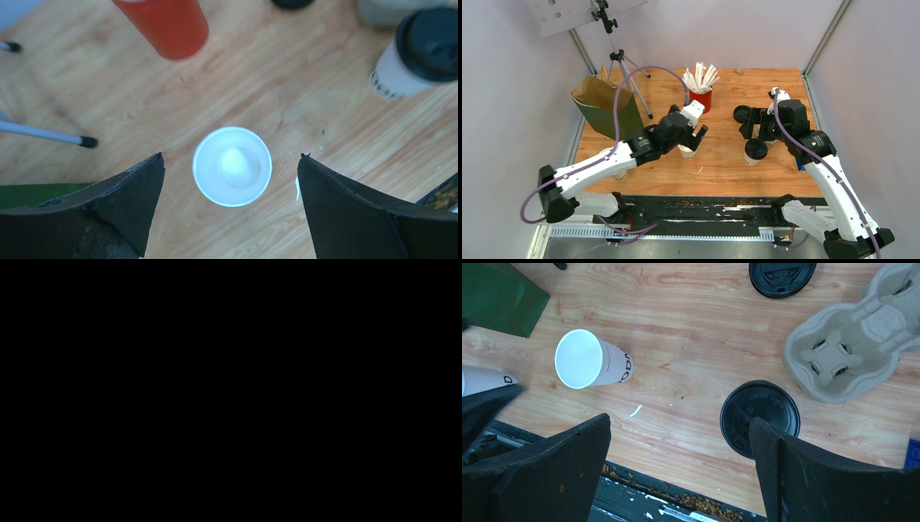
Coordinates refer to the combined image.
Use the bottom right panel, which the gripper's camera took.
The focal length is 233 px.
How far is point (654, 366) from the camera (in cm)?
42.6
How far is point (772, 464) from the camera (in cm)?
10.6
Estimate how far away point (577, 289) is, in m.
0.482
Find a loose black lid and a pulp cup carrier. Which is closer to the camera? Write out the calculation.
Loose black lid: pixel (782, 276), depth ≈ 34.3 cm
Pulp cup carrier: pixel (856, 339), depth ≈ 27.8 cm
Compare the depths: 27.8 < 34.3
Answer: pulp cup carrier
